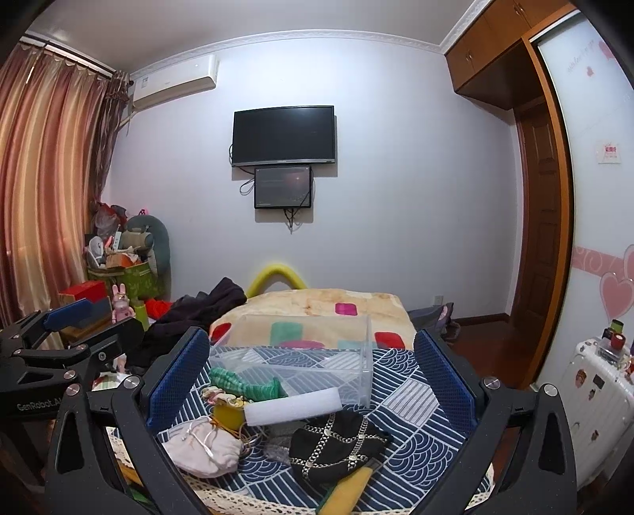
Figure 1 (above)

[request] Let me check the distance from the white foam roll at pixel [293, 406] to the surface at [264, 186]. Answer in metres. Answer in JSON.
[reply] {"answer_m": 1.55}
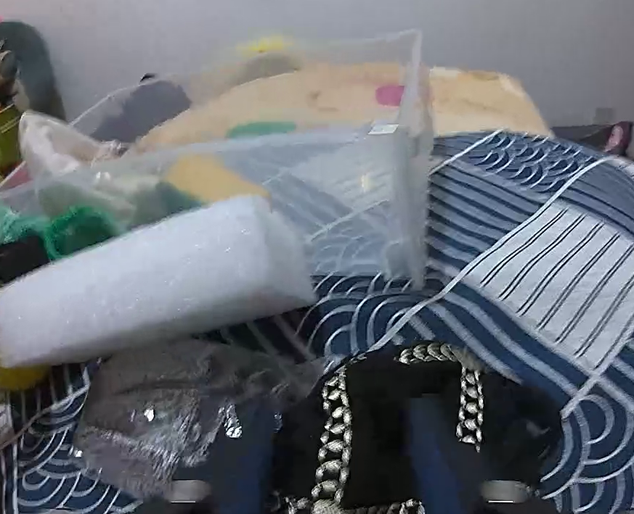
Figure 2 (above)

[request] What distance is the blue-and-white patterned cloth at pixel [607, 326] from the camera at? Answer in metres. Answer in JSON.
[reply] {"answer_m": 0.15}
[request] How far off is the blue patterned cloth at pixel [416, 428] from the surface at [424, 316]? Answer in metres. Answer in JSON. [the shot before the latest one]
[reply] {"answer_m": 1.52}
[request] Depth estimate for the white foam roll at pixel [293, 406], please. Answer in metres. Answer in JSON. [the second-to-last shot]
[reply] {"answer_m": 0.24}
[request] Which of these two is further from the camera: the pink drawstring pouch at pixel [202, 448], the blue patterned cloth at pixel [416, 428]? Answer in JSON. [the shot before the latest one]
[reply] {"answer": "blue patterned cloth"}
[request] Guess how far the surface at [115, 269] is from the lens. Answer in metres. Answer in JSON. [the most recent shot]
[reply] {"answer_m": 0.12}
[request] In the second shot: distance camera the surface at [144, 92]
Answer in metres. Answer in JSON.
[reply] {"answer_m": 0.34}
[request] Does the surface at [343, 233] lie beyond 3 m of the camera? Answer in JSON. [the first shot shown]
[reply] {"answer": false}
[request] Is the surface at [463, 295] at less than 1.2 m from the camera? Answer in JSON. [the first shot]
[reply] {"answer": false}
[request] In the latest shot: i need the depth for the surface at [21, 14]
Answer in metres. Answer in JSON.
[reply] {"answer_m": 1.37}
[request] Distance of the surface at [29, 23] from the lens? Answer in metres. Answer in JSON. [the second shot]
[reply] {"answer_m": 1.40}
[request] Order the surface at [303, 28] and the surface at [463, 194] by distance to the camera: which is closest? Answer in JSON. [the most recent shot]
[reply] {"answer": "surface at [463, 194]"}
